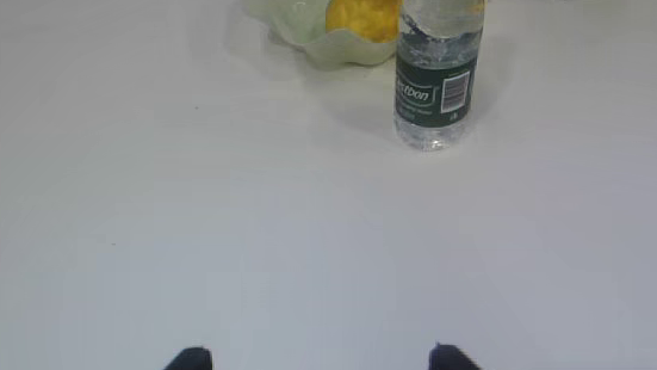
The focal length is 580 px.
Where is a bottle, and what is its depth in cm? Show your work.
Location: (438, 56)
Edges: (396, 52), (478, 61)
Apparent span = √((478 − 396)² + (61 − 52)²) = 82 px
Real span ≈ 5.8 cm
Distance from the camera = focal length × real span ÷ apparent span = 580 × 5.8 ÷ 82 = 41.0 cm
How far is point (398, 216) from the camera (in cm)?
43.6
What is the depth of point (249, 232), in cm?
44.1
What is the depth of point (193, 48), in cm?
59.9
